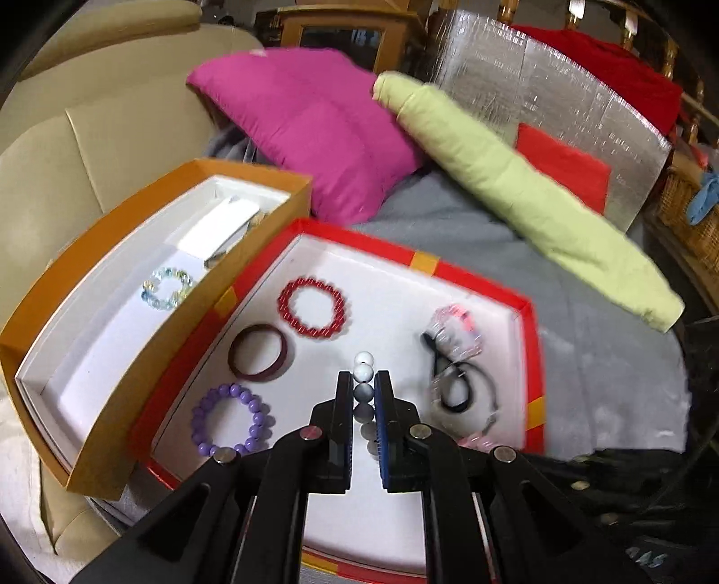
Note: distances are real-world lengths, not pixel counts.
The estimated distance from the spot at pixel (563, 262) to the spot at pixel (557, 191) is 14.5 centimeters.
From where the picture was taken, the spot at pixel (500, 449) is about 6.4 centimeters away.
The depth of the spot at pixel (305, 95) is 29.2 centimeters.
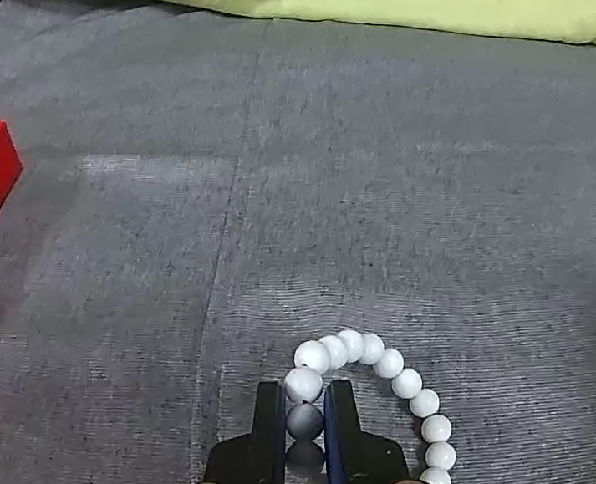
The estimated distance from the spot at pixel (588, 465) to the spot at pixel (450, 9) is 37.5 centimeters.
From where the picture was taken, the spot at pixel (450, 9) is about 39.4 centimeters away.
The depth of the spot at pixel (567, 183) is 24.4 centimeters.
